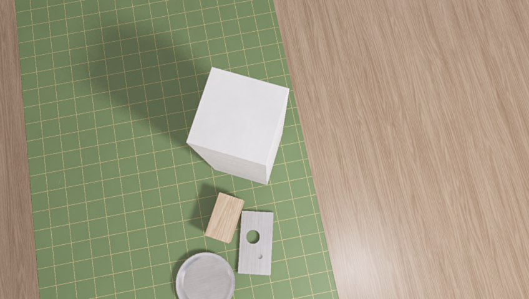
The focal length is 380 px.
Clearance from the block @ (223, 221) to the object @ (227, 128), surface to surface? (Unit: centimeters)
4 cm
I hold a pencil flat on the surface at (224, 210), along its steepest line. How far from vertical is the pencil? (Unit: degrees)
90°
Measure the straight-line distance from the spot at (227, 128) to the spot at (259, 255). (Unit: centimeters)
31 cm
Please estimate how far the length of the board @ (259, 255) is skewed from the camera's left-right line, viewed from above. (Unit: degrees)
87°
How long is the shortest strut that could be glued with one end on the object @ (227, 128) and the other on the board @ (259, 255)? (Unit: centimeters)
5 cm
